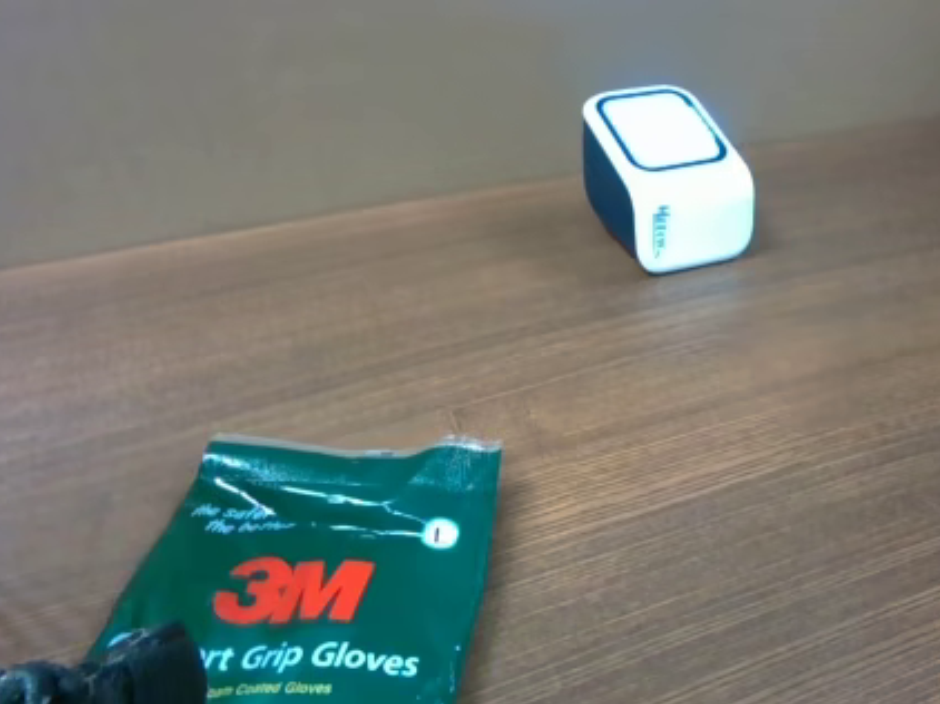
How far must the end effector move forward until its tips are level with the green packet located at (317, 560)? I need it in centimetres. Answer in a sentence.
Measured along the approach axis, the fingertips are short of the green packet by 15.3cm.
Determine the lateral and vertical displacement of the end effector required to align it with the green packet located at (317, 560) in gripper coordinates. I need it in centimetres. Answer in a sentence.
To line the gripper up with the green packet located at (317, 560) in its own frame, it should move 10.1cm left and 10.6cm down.
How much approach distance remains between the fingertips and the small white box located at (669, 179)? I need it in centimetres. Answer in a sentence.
In the pointing direction, the distance still to close between the jaws and the small white box is 40.6cm.
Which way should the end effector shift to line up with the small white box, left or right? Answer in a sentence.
To grasp the small white box, the jaws have to slide right.
